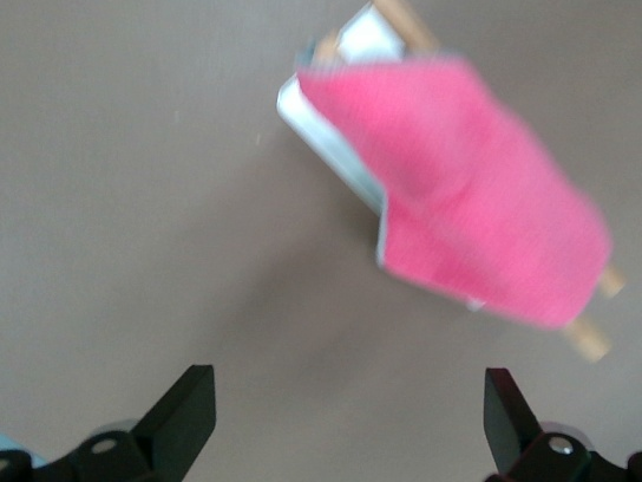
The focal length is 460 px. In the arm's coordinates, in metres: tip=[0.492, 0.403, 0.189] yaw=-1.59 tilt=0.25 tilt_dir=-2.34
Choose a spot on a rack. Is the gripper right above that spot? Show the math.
Rack: pixel (405, 18)
Going straight down, the gripper lands at: (321, 223)
Offset right in the picture ≈ 0.043 m
Offset up in the picture ≈ 0.133 m
Picture right, in the arm's axes = (cos(yaw), sin(yaw)) = (cos(-1.59), sin(-1.59)) = (-0.019, -1.000)
Picture up, in the arm's axes = (-sin(yaw), cos(yaw)) = (1.000, -0.019)
Move = offset right × picture right + offset up × picture up = 0.043 × (-0.019, -1.000) + 0.133 × (1.000, -0.019) = (0.132, -0.046) m
Target = tip + move = (0.492, 0.403) + (0.132, -0.046) = (0.624, 0.357) m
Distance to move = √(0.132² + (-0.046)²) = 0.140 m
Lined up (within 0.02 m)? 0.140 ≥ 0.02, so no
